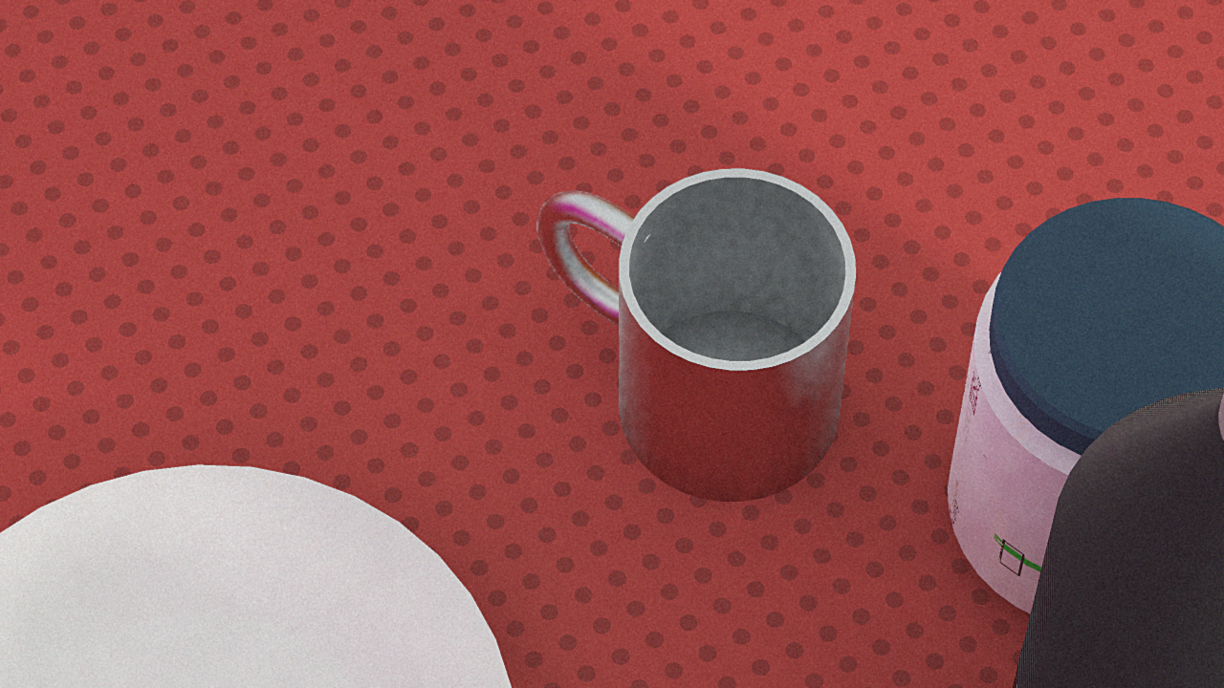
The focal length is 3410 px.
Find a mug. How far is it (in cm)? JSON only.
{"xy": [722, 301], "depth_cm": 107.9}
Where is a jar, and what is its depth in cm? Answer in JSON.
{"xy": [1077, 365], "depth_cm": 94.5}
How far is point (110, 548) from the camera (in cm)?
103.0
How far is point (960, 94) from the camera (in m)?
1.131
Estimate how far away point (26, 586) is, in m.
1.022
